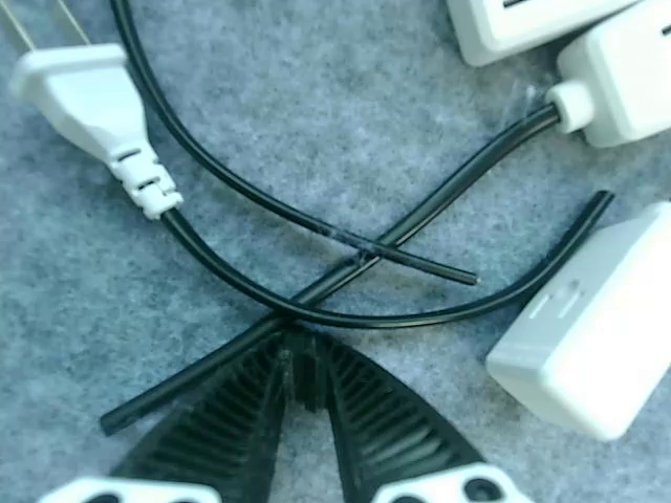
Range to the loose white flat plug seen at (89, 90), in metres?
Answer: roughly 0.099 m
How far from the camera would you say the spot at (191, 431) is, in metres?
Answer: roughly 0.088 m
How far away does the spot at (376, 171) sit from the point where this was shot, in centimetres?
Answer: roughly 11.8 cm
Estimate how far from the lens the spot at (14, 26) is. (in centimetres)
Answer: roughly 10.6 cm
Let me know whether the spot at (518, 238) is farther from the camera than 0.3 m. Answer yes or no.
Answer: no
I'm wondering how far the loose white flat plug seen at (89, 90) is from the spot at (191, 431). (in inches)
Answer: roughly 2.8 in
